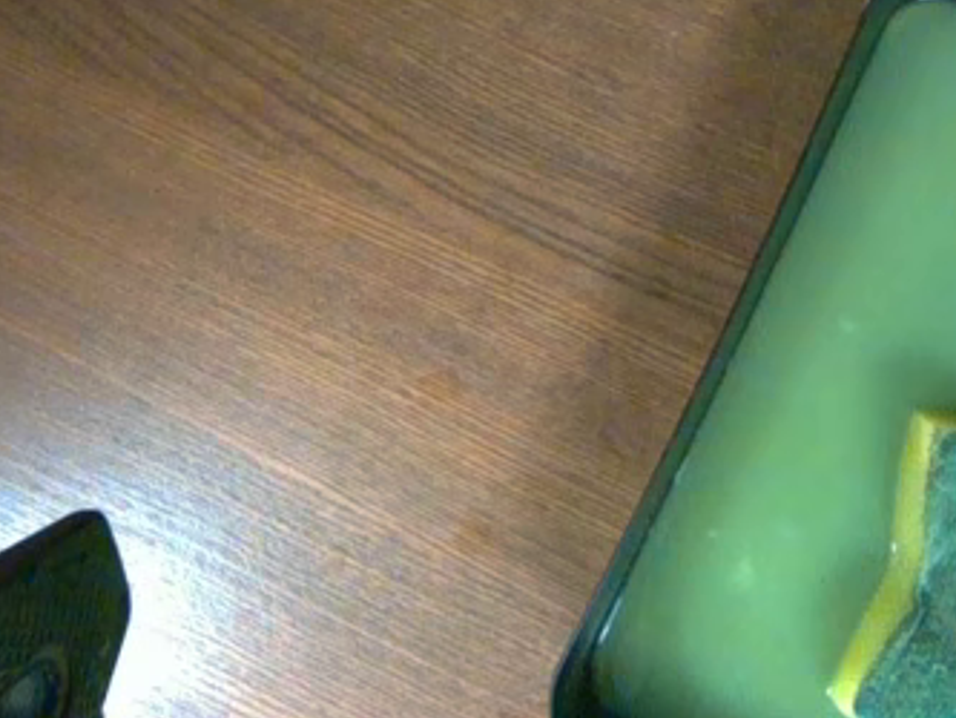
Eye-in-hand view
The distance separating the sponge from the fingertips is 21 cm.
